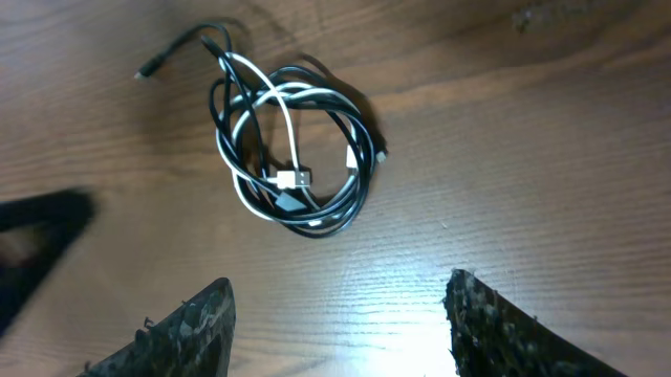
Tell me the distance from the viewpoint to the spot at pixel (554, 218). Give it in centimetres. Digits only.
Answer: 22.0
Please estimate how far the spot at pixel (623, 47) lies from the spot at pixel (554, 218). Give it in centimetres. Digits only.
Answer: 10.8
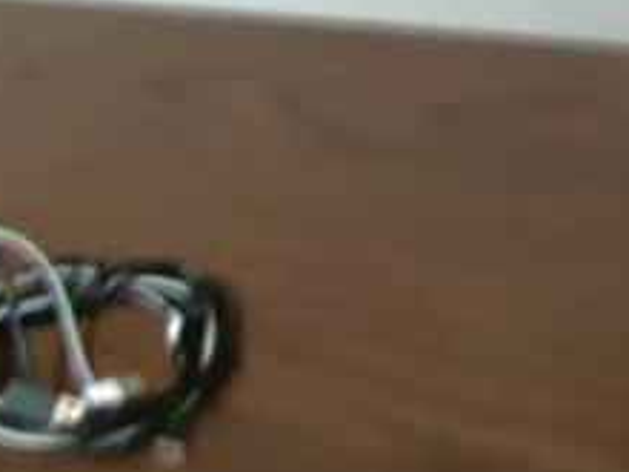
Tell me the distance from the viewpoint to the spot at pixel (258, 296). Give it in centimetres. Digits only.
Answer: 45.7
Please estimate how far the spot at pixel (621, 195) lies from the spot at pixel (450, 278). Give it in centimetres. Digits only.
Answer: 11.0
